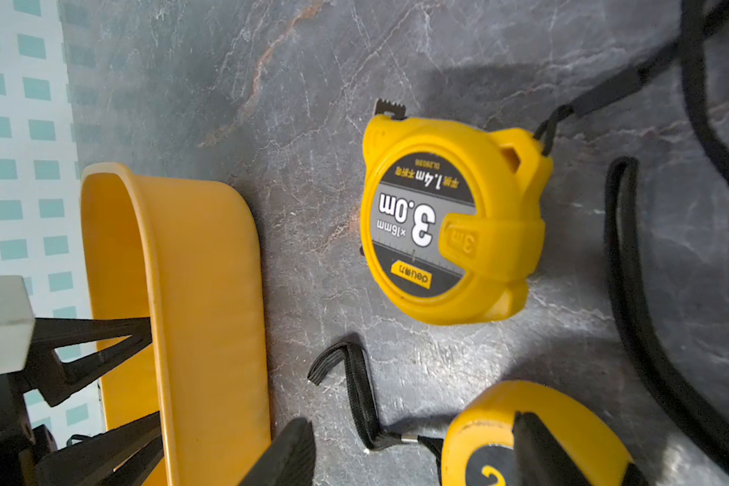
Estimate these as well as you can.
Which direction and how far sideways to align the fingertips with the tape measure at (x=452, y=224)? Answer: 0.011 m right.
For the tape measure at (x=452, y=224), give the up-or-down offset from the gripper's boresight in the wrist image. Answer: 0.047 m up.
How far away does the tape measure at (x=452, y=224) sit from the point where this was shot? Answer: 0.100 m.
